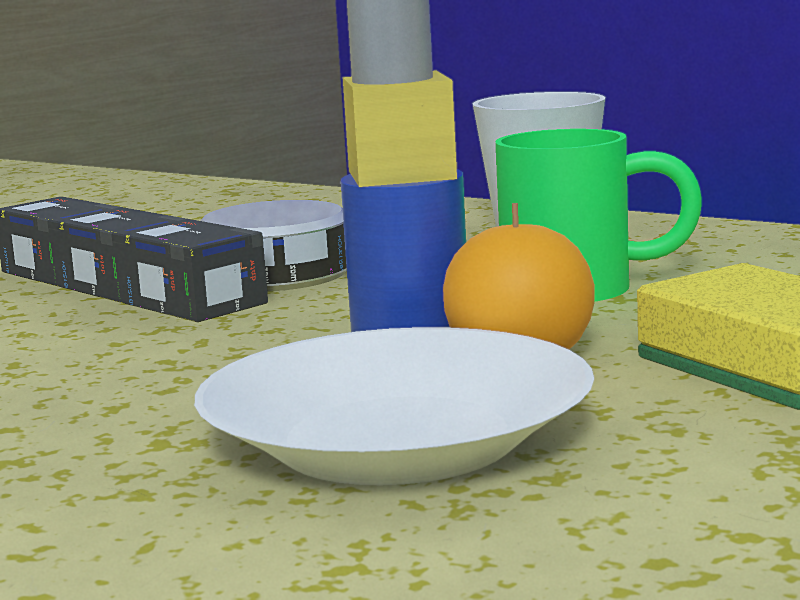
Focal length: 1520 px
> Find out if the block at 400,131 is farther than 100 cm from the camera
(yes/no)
no
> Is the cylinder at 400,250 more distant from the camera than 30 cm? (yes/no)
yes
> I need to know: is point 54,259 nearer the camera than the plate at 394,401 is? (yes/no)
no
